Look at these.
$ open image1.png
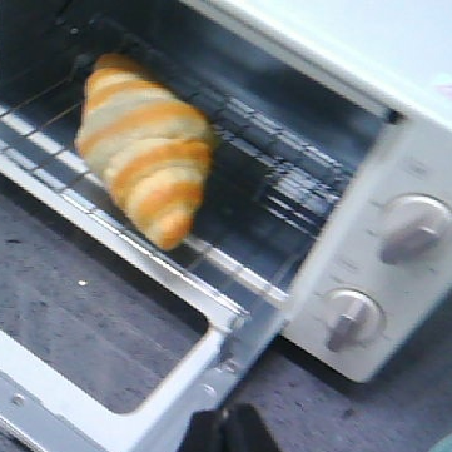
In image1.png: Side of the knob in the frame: right.
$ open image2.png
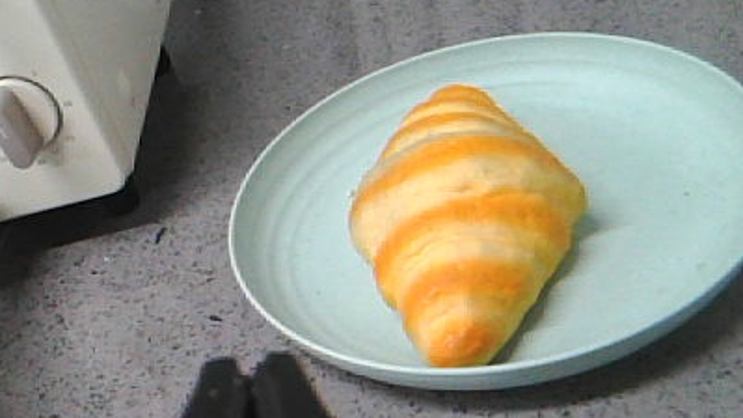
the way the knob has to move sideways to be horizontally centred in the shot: right.
